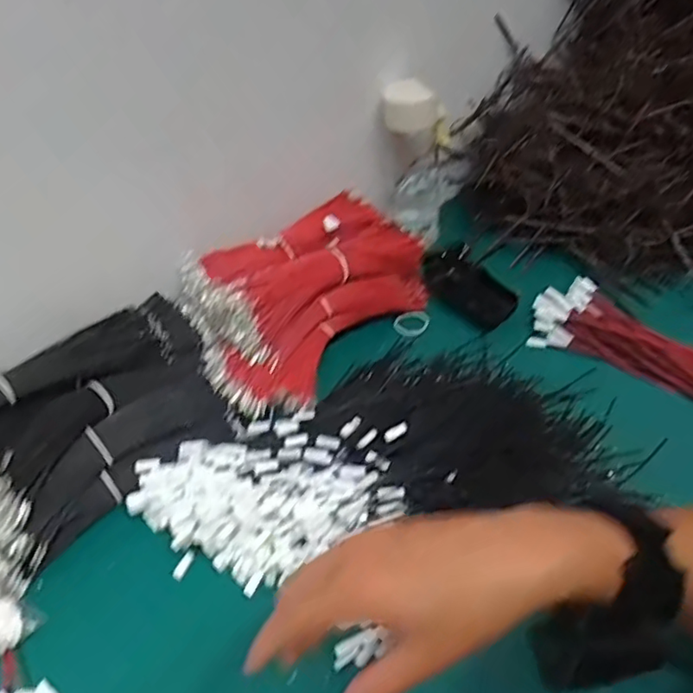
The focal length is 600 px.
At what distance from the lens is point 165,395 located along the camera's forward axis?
21.59 inches

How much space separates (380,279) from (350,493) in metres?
0.262

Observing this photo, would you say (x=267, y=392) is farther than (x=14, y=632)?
Yes

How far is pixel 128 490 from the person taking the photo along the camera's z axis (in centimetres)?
51.7

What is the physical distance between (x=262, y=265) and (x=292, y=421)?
0.161 meters

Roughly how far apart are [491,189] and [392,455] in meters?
0.380

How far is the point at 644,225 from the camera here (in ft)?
2.157

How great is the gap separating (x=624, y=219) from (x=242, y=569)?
530 millimetres

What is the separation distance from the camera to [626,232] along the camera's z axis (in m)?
0.667

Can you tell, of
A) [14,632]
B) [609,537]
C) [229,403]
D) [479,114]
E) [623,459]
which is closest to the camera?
[609,537]

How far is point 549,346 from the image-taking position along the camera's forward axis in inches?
24.35

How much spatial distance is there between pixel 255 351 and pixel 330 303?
3.87 inches

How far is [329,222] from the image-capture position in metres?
0.616

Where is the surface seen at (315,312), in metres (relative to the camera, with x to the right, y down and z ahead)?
(-0.031, -0.034, 0.608)

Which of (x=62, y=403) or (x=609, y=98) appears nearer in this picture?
(x=62, y=403)

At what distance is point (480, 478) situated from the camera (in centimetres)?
47.7

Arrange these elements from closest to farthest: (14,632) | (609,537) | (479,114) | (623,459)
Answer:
(609,537) < (14,632) < (623,459) < (479,114)

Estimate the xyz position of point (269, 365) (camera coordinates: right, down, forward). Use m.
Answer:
(-0.073, 0.018, 0.570)

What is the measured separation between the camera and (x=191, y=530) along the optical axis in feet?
1.540

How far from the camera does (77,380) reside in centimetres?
54.6

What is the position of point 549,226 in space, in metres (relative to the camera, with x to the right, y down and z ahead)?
(0.233, -0.137, 0.694)

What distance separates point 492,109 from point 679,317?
32.9cm
